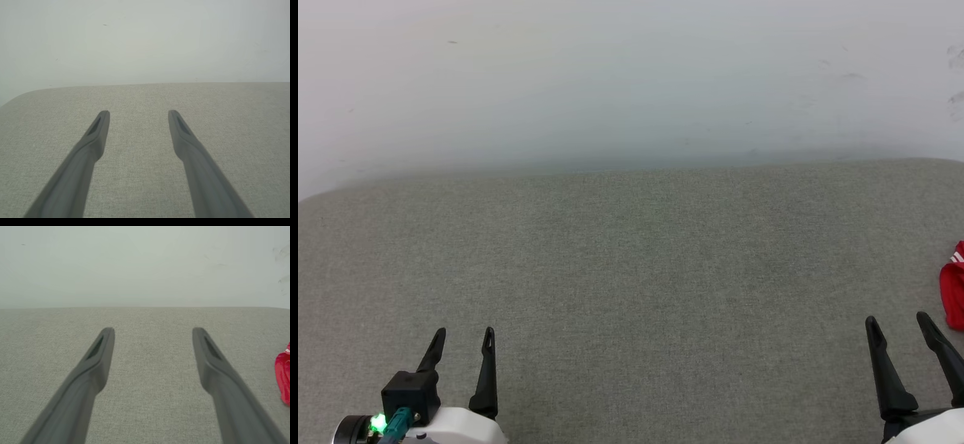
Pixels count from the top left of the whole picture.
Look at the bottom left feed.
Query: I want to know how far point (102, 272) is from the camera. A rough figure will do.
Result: approx. 26 in
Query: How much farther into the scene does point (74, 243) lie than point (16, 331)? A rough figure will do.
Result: approx. 6 in
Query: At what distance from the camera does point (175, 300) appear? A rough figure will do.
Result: approx. 27 in
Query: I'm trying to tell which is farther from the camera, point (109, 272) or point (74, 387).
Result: point (109, 272)
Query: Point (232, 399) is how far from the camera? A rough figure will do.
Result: approx. 3 in
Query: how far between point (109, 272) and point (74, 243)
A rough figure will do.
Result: approx. 6 in
